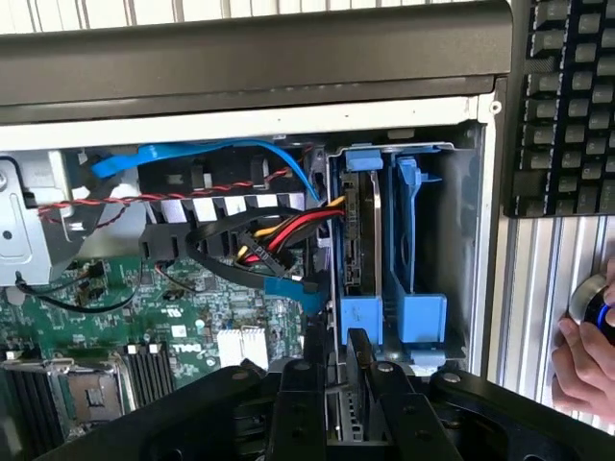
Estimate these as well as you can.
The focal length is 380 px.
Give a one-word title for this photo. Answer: Computer
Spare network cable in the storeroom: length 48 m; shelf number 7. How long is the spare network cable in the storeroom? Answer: 48 m
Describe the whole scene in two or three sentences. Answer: An open computer case lies on a ridged, pale surface, with a green circuit board on the left and blue plastic drive holders on the right. Colored wires and a blue cable run between them, and a black gripper reaches in from below. Part of a black keyboard and someone's hand holding a round object are at the right edge.
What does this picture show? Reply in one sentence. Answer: It shows the inside of an opened computer case, seen from above, with a black gripper reaching in from the bottom of the picture.
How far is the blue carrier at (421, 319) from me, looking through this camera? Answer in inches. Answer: 8
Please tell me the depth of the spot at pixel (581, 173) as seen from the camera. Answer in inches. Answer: 12
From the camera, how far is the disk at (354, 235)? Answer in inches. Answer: 7
